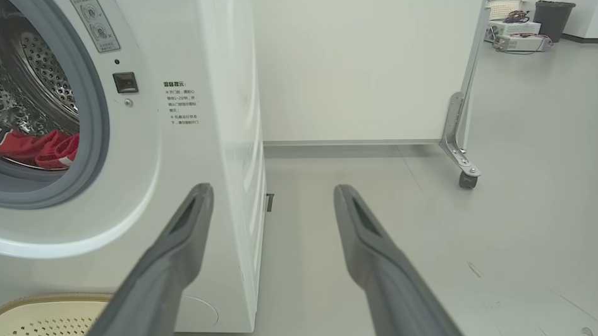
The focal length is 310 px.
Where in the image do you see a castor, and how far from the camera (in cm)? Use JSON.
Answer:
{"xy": [467, 180], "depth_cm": 91.8}

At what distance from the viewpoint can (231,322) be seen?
481 mm

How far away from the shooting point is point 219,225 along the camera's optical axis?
1.204 ft

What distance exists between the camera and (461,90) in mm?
964

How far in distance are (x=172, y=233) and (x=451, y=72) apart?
39.74 inches

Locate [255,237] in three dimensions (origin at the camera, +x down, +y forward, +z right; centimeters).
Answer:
(13.2, 57.2, -8.4)

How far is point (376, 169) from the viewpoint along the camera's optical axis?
1036 mm

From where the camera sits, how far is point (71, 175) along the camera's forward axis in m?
0.33

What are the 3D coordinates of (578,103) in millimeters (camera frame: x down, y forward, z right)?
(-284, 1509, 1239)

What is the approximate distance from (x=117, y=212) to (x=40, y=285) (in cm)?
20.9

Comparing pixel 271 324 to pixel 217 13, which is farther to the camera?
pixel 271 324

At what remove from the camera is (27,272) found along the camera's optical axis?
394mm

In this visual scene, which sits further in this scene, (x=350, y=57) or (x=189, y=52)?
(x=350, y=57)

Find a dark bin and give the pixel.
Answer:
(554, 19)

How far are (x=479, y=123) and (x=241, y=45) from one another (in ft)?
3.91

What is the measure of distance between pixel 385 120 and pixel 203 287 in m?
0.77

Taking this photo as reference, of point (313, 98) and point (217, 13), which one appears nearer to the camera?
point (217, 13)

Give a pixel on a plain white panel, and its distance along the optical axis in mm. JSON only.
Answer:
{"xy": [363, 38], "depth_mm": 874}

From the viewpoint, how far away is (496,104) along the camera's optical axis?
1521mm

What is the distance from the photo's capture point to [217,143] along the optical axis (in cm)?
31.0
